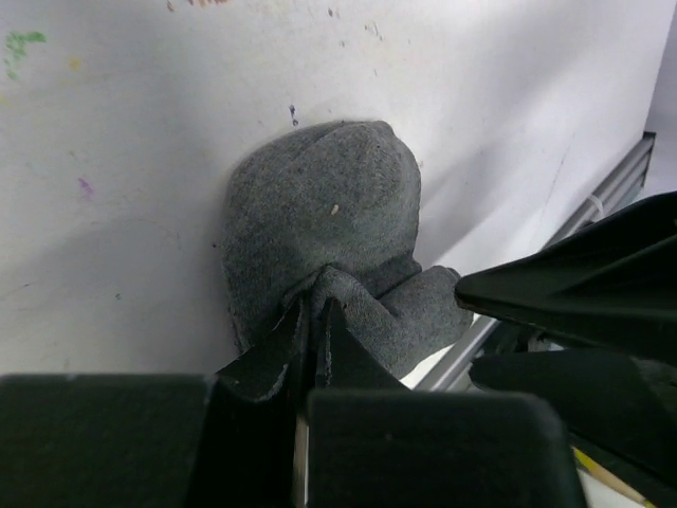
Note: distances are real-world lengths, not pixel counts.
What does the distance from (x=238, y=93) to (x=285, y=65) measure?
0.018 m

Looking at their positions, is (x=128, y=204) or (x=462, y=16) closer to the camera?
(x=128, y=204)

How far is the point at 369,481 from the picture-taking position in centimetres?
2.9

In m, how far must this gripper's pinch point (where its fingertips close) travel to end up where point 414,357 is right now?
0.040

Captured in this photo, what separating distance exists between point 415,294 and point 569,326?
0.177ft

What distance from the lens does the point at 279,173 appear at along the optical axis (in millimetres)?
121

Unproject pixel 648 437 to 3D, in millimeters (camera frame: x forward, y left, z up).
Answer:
(129, -98, -57)

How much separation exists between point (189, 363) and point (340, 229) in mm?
65

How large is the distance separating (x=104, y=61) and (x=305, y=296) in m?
0.085

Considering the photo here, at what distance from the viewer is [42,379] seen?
0.033 metres

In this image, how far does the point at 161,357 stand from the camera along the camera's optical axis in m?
0.125

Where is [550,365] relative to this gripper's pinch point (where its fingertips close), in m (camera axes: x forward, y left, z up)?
(0.015, -0.092, -0.026)

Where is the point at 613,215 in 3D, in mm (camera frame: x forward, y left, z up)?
(140, -94, 14)

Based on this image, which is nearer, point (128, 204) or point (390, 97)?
point (128, 204)

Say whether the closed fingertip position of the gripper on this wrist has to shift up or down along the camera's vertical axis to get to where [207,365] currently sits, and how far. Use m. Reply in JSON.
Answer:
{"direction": "down", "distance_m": 0.019}

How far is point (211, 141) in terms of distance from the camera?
0.374 feet

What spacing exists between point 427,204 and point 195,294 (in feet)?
0.391

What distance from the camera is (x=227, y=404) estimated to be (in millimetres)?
39

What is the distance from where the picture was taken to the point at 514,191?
0.264 meters

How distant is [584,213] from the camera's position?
388 millimetres

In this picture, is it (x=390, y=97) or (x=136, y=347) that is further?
(x=390, y=97)

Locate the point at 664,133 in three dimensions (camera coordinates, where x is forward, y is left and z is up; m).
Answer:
(0.493, -0.395, 0.148)

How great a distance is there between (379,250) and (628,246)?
85 millimetres

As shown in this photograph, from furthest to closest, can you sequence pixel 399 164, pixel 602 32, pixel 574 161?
pixel 574 161 > pixel 602 32 > pixel 399 164

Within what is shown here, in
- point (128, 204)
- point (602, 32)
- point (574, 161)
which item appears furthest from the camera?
point (574, 161)

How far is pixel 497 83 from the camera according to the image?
8.16 inches

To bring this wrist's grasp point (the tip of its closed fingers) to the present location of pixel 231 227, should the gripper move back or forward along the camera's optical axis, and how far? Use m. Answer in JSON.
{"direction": "back", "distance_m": 0.027}
